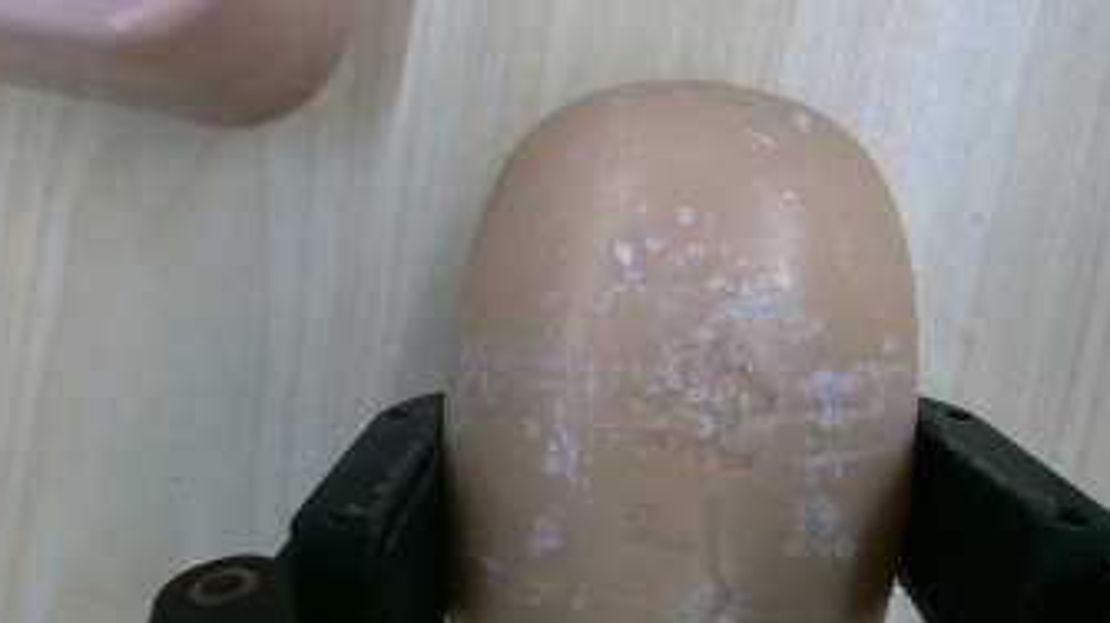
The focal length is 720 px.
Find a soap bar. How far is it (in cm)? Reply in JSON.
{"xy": [680, 399], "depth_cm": 7.2}
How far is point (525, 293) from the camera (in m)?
0.07
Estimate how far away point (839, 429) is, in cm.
7.4
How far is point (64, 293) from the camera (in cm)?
12.3
